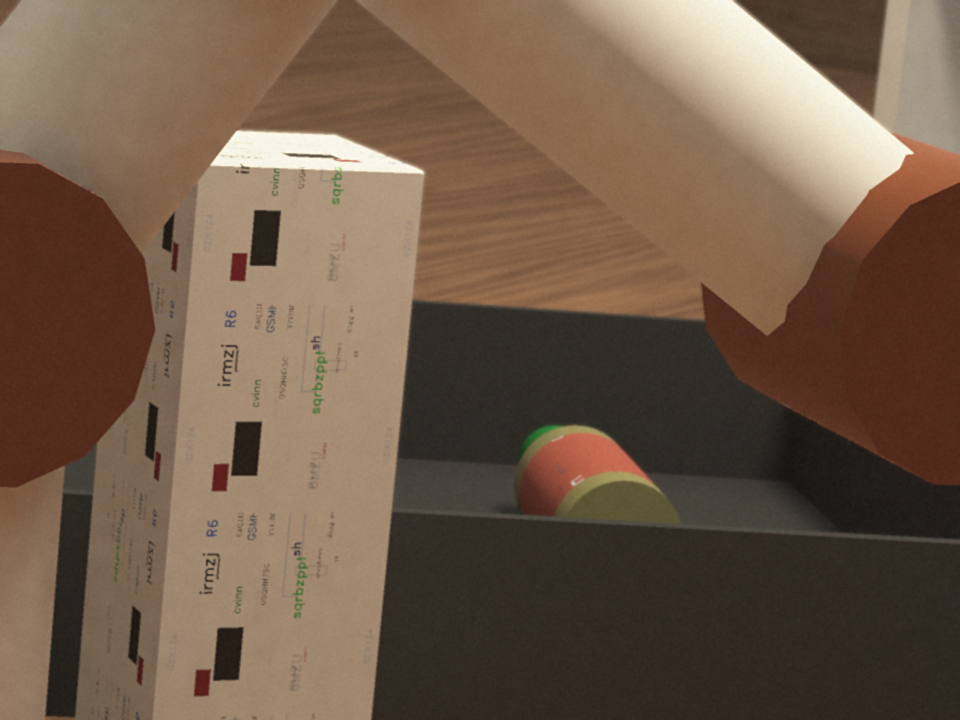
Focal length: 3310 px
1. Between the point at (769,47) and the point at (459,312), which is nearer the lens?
It's the point at (769,47).
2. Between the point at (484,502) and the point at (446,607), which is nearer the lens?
It's the point at (446,607).
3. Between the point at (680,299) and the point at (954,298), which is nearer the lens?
It's the point at (954,298).
